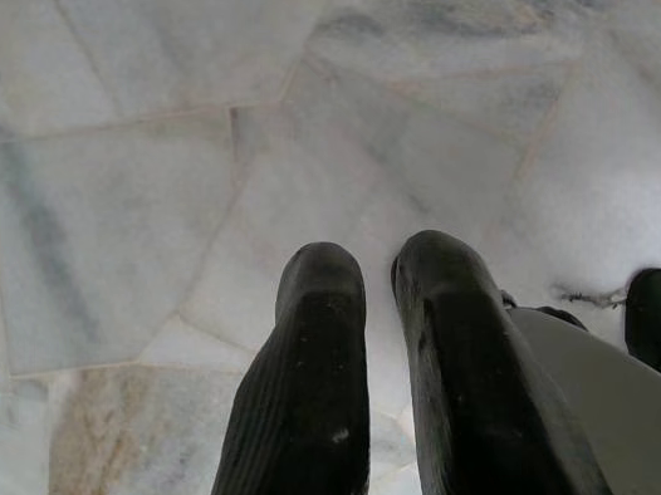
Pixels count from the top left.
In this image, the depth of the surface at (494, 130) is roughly 65 cm.
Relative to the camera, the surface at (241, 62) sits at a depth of 69 cm.
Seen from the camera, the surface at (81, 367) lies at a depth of 70 cm.
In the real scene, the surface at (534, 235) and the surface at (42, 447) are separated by 73 cm, point to point.
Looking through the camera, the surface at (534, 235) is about 65 cm away.
